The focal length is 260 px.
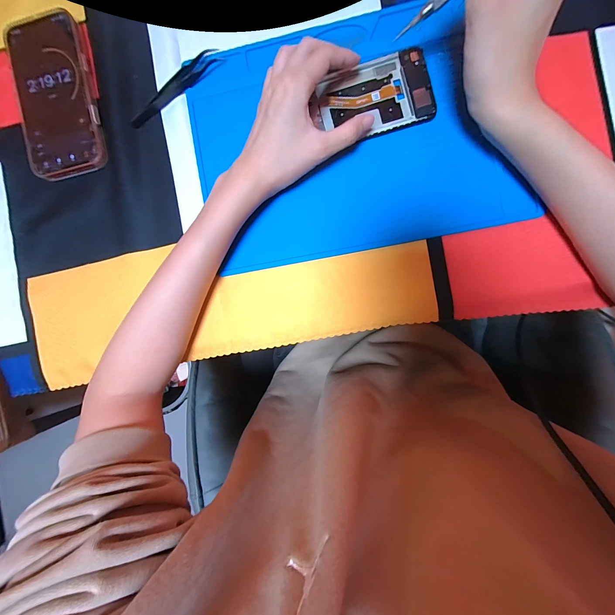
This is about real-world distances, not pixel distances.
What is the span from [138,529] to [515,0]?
0.402 m

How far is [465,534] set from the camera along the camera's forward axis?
0.159m

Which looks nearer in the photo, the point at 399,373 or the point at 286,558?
the point at 286,558

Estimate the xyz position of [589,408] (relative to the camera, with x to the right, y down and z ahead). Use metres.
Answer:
(0.411, 0.147, 0.382)

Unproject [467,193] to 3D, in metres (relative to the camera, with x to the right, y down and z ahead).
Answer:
(0.155, -0.110, 0.253)

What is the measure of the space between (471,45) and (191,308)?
303 mm

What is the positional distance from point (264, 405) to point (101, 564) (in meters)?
0.215

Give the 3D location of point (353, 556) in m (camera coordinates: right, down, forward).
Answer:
(0.029, 0.158, 0.166)

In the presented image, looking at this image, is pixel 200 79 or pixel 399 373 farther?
pixel 399 373

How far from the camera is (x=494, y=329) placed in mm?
521

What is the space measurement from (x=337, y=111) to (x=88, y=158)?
0.263 meters

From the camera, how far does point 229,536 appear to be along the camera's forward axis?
18.6cm

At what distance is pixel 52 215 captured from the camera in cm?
29.8

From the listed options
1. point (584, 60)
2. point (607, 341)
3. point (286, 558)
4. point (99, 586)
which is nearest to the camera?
point (99, 586)

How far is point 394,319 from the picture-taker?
26.4 cm

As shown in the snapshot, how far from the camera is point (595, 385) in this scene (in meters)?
0.388

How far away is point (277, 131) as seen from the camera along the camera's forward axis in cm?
22.0

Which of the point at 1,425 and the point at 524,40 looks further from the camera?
the point at 1,425

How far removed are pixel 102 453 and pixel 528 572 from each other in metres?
0.272

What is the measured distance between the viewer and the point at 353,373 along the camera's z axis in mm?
330

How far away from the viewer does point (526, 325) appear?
469mm

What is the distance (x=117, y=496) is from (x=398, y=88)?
40.4cm

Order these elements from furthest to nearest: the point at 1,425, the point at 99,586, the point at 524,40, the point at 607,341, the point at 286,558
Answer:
the point at 1,425 → the point at 607,341 → the point at 524,40 → the point at 286,558 → the point at 99,586
